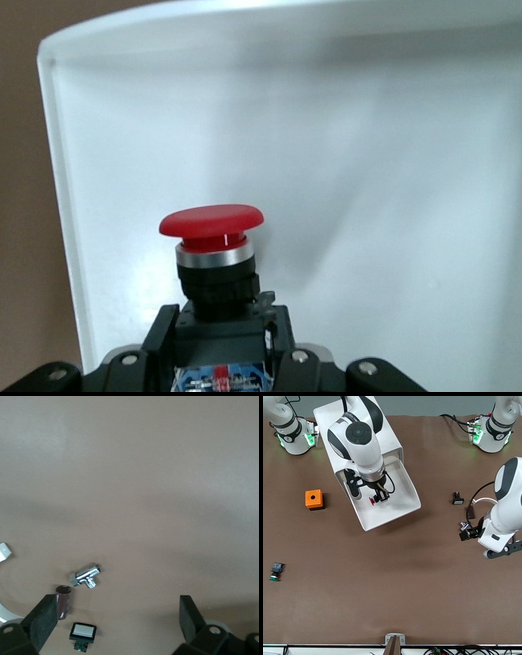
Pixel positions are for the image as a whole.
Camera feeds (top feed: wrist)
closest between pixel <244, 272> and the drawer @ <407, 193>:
Pixel <244, 272>.
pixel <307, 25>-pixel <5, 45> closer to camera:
Pixel <307, 25>.
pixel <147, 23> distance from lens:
0.136 m.
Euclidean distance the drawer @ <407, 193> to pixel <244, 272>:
0.100 m.
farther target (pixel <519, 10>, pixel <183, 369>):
Pixel <519, 10>.
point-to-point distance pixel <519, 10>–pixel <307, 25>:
0.095 m.
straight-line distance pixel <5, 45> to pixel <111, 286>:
0.248 m.
